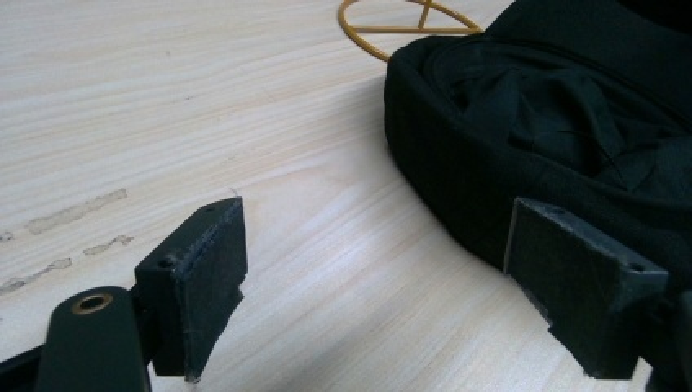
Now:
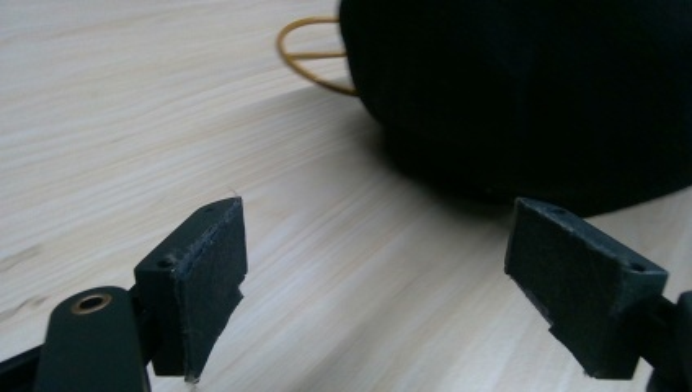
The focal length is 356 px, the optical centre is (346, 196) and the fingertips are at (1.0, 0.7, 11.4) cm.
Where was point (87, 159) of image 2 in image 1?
[163, 113]
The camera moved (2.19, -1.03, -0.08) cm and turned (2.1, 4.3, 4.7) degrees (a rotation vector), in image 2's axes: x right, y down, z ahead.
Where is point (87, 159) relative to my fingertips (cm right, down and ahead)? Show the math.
Same point in image 1: (163, 113)
Lens distortion: small
Without the rotation = (163, 113) rotated by (-2.1, -4.3, -4.7) degrees = (123, 140)
Parallax in x = 123 - 87 = 36 px
Pixels from centre = 123 - 346 = -223 px
Depth = (focal length × move right - pixels from centre × move ahead) / parallax = (356 × 2.19 - (-223) × (-0.08)) / 36 = (779.64 - 17.84) / 36 = 761.8 / 36 = 21.2 cm
Right of the camera ≈ -15.6 cm
Down from the camera ≈ -2.2 cm
Offset = (right, down, depth) - fingertips = (-15.6, -2.2, 21.2) - (1.0, 0.7, 11.4) = (-16.6, -2.9, 9.8) cm
Between the fingers? no
